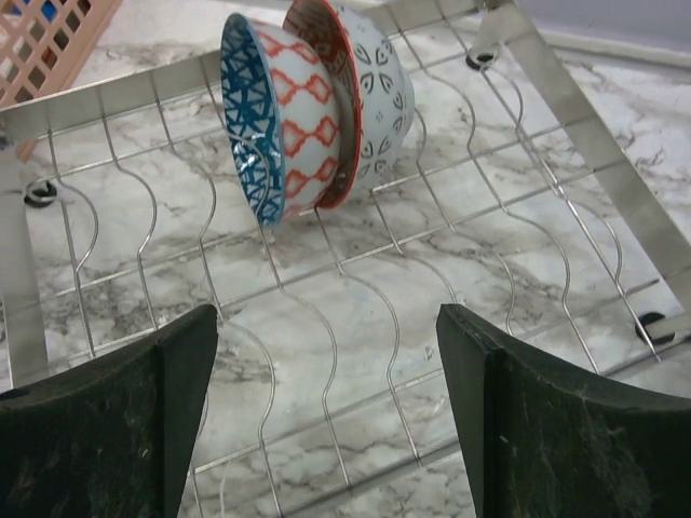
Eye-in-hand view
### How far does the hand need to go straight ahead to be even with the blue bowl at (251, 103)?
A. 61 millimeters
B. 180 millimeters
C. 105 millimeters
B

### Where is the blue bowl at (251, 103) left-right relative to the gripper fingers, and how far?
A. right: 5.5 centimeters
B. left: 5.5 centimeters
B

